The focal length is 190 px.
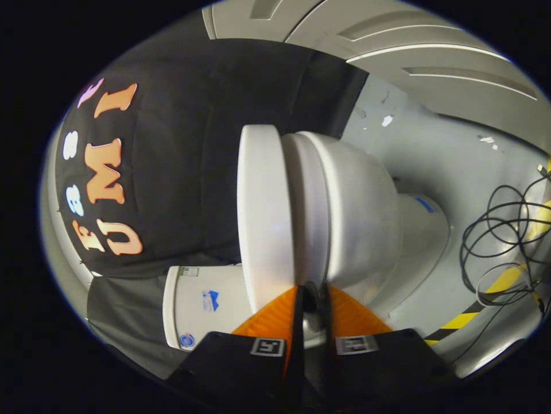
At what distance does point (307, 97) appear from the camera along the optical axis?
0.935m

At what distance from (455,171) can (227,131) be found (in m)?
1.064

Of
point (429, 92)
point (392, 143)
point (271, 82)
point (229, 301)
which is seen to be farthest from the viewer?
point (271, 82)

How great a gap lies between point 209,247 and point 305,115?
1341 millimetres

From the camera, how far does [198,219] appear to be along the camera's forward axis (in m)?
1.261

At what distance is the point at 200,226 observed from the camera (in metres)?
1.302

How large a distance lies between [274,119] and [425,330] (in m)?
1.284

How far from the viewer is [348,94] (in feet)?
3.149

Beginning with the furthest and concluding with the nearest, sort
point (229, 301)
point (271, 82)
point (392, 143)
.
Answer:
point (271, 82) > point (392, 143) > point (229, 301)

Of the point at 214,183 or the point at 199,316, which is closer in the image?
the point at 199,316

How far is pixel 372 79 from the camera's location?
0.756 m

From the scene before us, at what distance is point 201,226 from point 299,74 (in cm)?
133.8

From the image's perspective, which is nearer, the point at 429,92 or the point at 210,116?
the point at 429,92

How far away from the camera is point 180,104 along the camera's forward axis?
757 mm

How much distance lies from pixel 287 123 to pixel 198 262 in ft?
4.552

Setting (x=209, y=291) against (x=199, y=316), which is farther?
(x=209, y=291)

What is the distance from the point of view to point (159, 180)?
3.227ft

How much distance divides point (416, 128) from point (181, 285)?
3.307 feet

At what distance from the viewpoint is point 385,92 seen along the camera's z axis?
0.634 metres

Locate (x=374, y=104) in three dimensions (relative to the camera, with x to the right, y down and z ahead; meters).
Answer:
(0.494, -0.645, 0.740)

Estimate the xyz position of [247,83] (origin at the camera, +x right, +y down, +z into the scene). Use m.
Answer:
(-0.204, -0.781, 0.793)

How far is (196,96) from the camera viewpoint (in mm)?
761

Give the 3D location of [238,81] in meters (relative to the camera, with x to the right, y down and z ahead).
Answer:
(-0.256, -0.786, 0.773)
